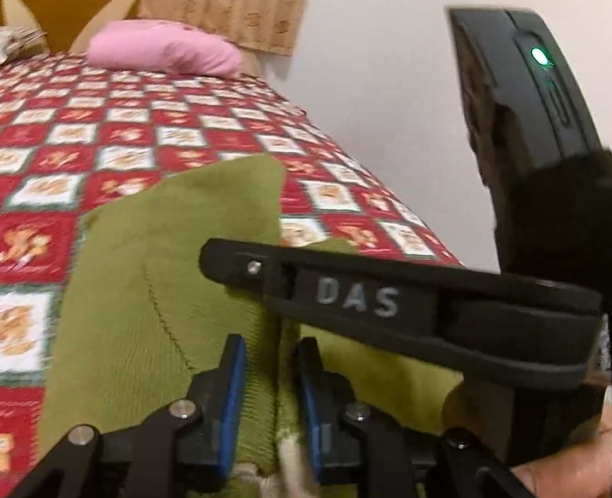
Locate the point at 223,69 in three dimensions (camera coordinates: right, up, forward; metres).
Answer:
(-0.267, 0.617, 1.004)

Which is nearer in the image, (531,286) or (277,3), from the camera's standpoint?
(531,286)

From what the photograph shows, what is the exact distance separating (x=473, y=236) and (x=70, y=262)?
1.392m

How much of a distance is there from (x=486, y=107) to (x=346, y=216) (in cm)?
38.7

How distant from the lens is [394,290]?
0.212ft

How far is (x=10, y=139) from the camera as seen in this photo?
34.6 centimetres

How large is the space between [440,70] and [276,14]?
0.828 meters

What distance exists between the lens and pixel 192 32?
3.178 feet

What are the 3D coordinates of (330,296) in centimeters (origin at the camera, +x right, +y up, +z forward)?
(0.5, -1.0, 7.4)

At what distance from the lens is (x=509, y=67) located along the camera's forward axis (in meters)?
0.066

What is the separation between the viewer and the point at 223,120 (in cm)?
64.0

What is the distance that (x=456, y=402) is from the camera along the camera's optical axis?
0.092 metres

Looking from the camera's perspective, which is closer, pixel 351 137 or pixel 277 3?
pixel 277 3

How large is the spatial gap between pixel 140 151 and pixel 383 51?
164.6 centimetres

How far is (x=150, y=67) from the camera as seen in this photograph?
0.876 metres

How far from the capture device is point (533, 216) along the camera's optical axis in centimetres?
6.7

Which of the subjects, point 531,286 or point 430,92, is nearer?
point 531,286
